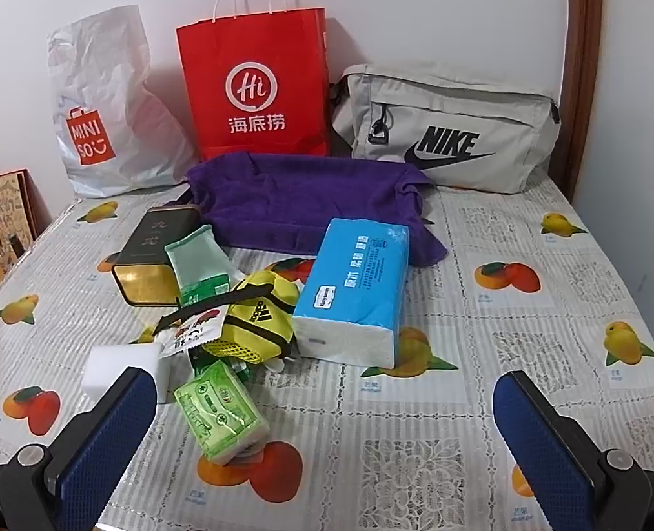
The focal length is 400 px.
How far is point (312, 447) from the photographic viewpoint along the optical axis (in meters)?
0.29

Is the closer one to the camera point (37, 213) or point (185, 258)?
point (185, 258)

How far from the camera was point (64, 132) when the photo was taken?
56.2cm

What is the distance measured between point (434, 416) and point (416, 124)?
42.9cm

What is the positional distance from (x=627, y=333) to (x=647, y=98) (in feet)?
1.33

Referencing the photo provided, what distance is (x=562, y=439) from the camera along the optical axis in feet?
0.23

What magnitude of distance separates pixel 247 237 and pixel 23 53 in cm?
75.6

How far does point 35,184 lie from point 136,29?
23.10 inches

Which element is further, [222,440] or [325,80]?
[325,80]

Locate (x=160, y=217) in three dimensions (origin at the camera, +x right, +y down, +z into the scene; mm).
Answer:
(-206, -58, 459)

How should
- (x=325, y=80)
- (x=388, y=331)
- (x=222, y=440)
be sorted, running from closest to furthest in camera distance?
1. (x=222, y=440)
2. (x=388, y=331)
3. (x=325, y=80)

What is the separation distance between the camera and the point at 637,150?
19.64 inches

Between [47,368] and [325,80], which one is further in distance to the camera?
[325,80]

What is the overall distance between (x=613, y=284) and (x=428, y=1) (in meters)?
0.56

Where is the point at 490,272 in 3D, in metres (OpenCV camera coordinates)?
(0.193, 0.009, 0.443)

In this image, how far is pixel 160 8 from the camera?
0.59m

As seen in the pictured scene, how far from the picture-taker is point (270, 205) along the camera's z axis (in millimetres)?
577

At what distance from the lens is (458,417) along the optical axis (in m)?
0.30

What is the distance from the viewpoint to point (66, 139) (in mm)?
570

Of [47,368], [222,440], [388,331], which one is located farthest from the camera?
[47,368]

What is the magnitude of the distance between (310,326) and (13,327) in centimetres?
39.8

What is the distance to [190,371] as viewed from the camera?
34.9 cm

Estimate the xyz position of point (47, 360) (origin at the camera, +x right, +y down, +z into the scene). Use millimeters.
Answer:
(-314, 108, 358)
